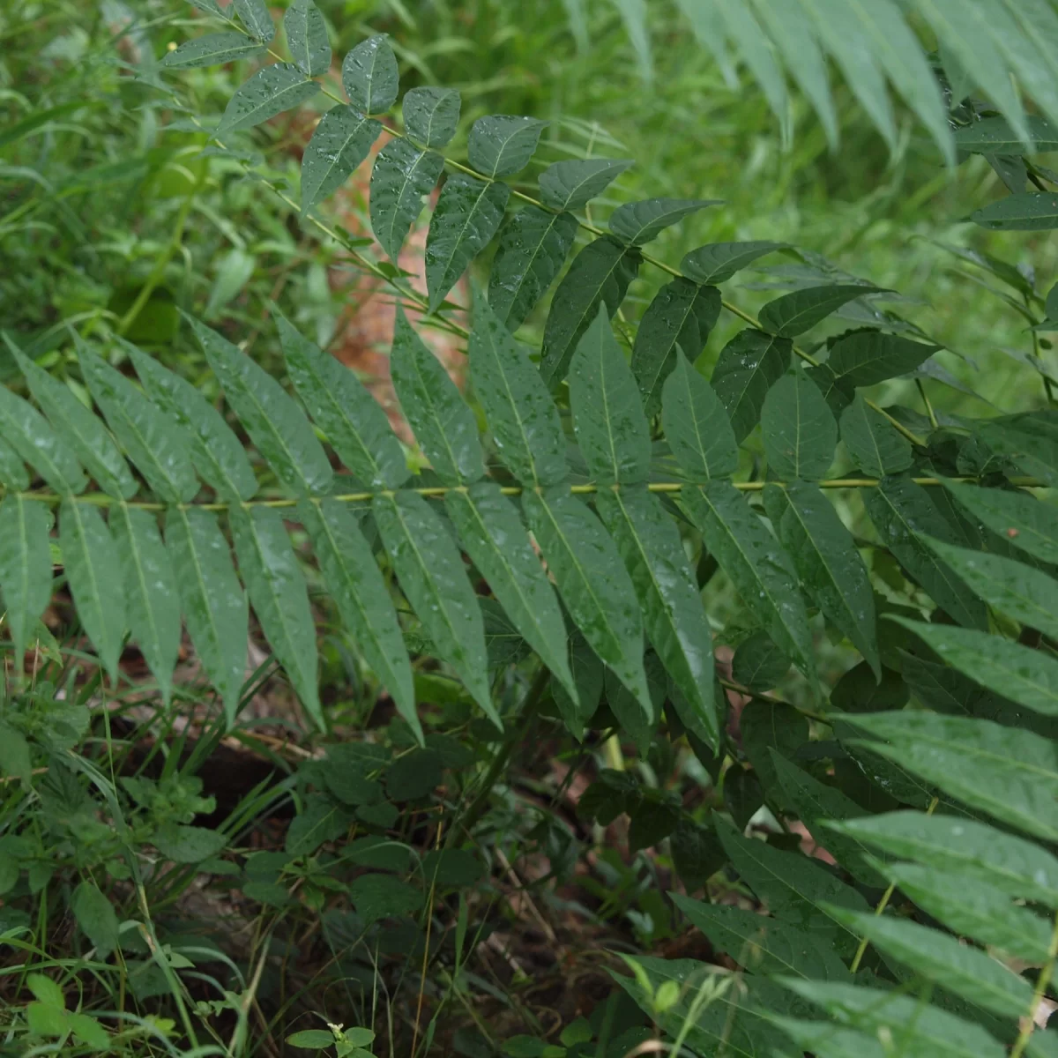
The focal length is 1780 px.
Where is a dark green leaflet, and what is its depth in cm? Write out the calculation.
Pixel: (666, 594)
Edges: (625, 490), (714, 747)
Apparent size = √((714 - 625)² + (747 - 490)²) = 272 px
Physical size ≈ 11.5 cm
Depth = focal length · physical size / apparent size = 1780 · 11.5 / 272 = 75.3 cm
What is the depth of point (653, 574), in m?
0.755
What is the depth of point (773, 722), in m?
0.927
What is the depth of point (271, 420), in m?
0.744
